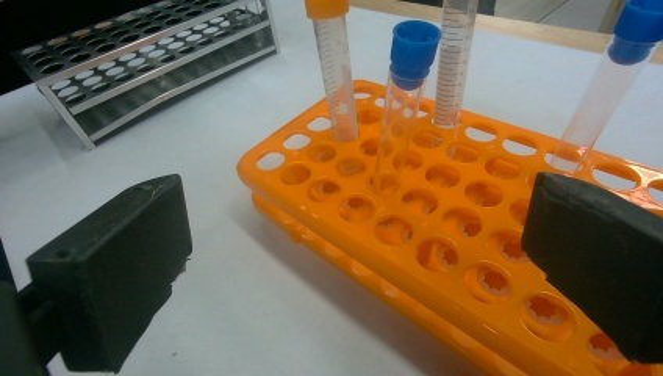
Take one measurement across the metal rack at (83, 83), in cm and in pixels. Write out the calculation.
Real span ≈ 23.7 cm
Edges: (50, 101), (271, 22)
Apparent span = √((271 − 50)² + (101 − 22)²) = 235 px
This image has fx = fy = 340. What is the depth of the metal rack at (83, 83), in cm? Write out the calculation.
Depth = focal length × real span / apparent span = 340 × 23.7 / 235 = 34.3 cm
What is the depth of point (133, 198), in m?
0.074
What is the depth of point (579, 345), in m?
0.115
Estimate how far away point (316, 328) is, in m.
0.180
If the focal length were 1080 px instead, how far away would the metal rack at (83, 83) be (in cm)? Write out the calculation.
Depth = focal length × real span / apparent span = 1080 × 23.7 / 235 = 108.9 cm
